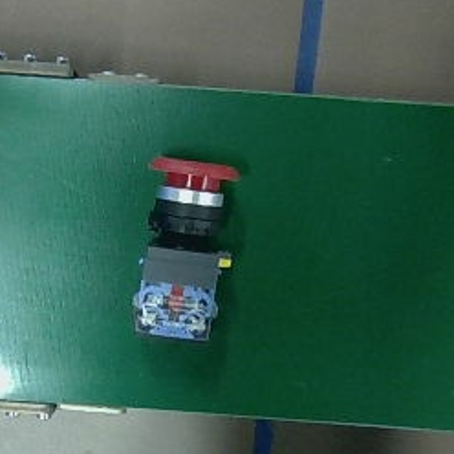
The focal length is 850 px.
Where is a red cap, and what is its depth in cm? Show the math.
Location: (183, 174)
Opposite edges: (152, 169), (233, 181)
Apparent size = sqrt((233 - 152)**2 + (181 - 169)**2) = 82 px
Real size ~ 3.7 cm
Depth = focal length * real size / apparent size = 850 * 3.7 / 82 = 38.4 cm
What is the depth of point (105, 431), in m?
0.474
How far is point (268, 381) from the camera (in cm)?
39.7
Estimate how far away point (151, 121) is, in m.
0.383
